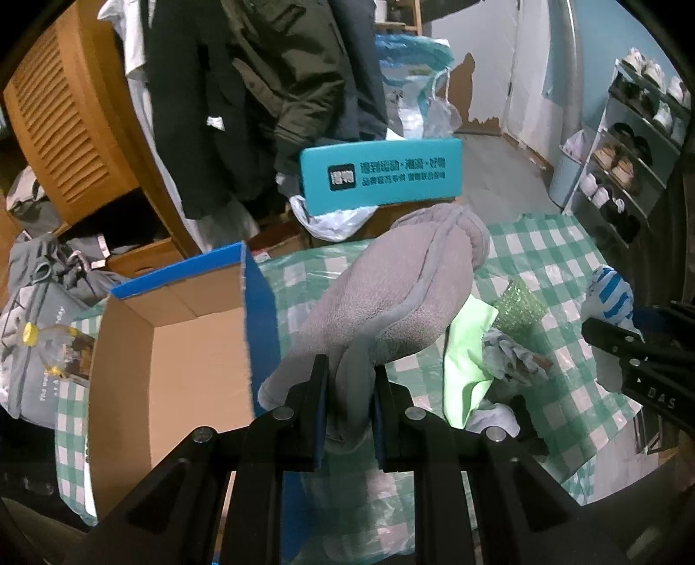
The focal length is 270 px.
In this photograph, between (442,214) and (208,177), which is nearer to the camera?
(442,214)

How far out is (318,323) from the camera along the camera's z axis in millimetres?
134

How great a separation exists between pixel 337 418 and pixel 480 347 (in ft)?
0.765

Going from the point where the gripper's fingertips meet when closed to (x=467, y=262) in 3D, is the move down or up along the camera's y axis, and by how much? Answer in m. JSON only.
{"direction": "up", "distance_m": 0.053}

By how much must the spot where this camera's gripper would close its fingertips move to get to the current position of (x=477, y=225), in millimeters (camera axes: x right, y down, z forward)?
(83, -77, 19)

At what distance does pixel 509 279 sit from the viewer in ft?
1.172

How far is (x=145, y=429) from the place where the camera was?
0.250m

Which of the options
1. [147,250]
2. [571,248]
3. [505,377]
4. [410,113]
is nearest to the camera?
[505,377]

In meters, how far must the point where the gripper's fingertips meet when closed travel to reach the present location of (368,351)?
0.030

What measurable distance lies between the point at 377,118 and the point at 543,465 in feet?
2.010

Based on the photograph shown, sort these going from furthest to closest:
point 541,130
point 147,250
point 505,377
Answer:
point 541,130, point 147,250, point 505,377

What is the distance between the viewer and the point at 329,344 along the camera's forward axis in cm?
12.3

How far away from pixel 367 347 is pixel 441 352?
0.782 ft

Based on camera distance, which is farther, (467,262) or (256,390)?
(256,390)

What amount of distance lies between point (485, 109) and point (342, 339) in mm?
1905

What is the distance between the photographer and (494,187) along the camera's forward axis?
3.527 feet

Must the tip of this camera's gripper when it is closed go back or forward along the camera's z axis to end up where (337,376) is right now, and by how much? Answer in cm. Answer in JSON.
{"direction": "back", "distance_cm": 2.5}

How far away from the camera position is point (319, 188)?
18.99 inches

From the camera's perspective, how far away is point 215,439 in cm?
6.3

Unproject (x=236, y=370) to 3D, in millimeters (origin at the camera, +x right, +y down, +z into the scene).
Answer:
(-138, 98, 304)

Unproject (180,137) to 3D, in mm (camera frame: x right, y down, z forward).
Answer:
(-329, -308, 386)

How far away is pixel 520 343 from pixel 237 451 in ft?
1.176

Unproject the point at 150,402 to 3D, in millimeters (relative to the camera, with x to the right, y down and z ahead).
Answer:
(-279, 156, 281)

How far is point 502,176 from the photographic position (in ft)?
3.714

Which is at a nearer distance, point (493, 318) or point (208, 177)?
point (493, 318)

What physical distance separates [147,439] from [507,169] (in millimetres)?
1733

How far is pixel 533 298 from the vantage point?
330 millimetres
